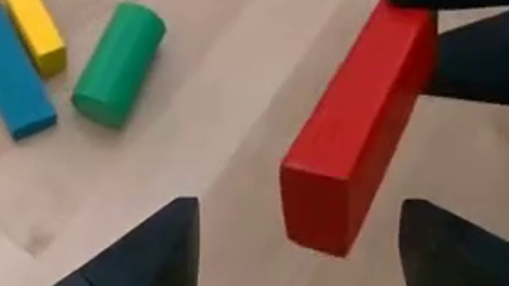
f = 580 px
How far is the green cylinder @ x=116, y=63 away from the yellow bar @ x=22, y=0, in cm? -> 6
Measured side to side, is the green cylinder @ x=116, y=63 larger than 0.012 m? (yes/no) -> yes
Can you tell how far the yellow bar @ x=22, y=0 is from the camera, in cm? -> 30
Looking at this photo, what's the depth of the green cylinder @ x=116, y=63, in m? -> 0.30
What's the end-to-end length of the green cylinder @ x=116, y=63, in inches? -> 3
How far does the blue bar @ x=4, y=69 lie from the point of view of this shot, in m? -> 0.29
